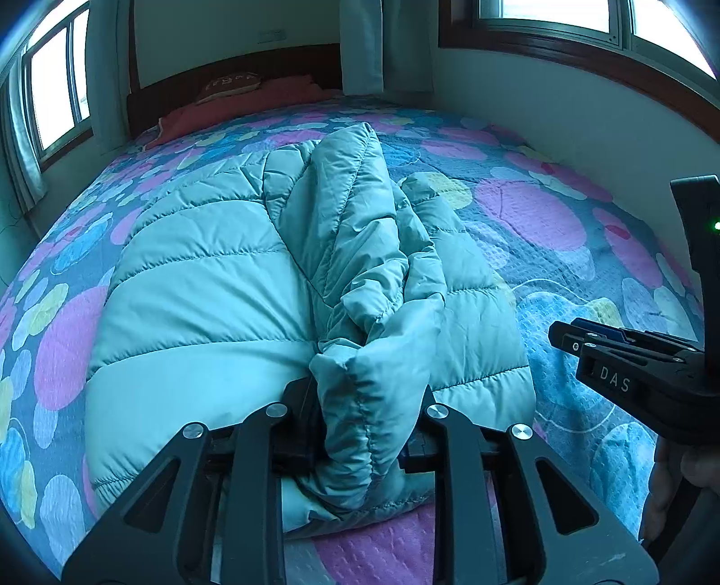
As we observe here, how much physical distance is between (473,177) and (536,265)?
19.4 cm

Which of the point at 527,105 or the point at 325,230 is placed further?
the point at 527,105

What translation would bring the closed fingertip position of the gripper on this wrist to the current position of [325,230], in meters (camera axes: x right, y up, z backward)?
(-0.018, 0.066, -0.011)

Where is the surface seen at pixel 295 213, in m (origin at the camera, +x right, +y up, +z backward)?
(-0.041, 0.048, -0.165)

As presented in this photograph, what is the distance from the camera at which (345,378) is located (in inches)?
2.65

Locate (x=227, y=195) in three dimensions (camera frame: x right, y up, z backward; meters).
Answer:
(-0.097, 0.070, -0.177)

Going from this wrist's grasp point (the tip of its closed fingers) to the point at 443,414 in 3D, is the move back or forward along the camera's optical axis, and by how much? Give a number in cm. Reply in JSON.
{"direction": "back", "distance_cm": 5.6}

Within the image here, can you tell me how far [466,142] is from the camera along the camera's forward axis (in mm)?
529

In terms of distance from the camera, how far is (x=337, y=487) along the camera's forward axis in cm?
6.9

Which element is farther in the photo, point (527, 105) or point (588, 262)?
point (527, 105)

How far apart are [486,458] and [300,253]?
0.137m

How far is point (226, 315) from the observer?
0.130 metres

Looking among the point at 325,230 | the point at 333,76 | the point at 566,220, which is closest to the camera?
the point at 325,230

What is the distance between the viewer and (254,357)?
120 mm

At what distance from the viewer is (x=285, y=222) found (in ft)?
0.549

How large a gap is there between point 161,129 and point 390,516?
6.085 feet

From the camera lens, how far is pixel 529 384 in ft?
0.387

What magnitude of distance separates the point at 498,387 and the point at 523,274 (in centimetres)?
15.7

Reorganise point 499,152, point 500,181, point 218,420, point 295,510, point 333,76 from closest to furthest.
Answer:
point 295,510 < point 218,420 < point 500,181 < point 499,152 < point 333,76

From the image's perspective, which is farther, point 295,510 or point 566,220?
point 566,220

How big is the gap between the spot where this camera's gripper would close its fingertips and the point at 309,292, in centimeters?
4.7

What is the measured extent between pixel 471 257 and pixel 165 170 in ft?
2.486

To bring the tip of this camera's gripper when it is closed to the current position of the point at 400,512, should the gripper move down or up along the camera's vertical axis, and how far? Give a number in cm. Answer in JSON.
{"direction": "down", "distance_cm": 7.0}

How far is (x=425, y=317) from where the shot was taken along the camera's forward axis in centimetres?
8.9

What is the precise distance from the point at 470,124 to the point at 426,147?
0.318 metres

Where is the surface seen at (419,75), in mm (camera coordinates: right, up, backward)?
(219, 798, -781)

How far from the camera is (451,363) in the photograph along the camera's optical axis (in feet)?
0.394
